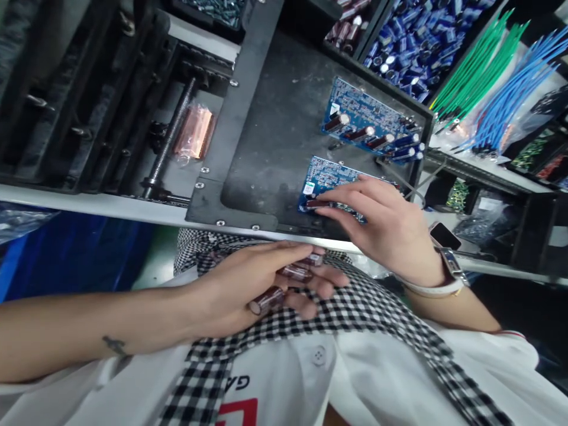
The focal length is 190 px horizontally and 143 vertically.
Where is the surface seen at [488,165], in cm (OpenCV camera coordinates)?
(51.7, -16.0, 47.2)

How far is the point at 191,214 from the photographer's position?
0.453ft

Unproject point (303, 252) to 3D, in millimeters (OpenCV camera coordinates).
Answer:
(18, 49, 173)

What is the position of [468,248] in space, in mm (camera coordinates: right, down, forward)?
(673, 169, 685)

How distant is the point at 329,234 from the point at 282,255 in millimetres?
103

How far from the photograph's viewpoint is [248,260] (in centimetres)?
14.0

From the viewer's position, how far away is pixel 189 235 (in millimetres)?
406

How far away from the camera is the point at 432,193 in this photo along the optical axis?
57.6 cm

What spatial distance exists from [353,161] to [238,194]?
0.17 metres

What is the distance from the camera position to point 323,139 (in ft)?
0.75

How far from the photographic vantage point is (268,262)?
5.67 inches

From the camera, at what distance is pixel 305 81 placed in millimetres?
212

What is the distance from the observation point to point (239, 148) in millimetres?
191

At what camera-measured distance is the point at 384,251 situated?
16.4 centimetres
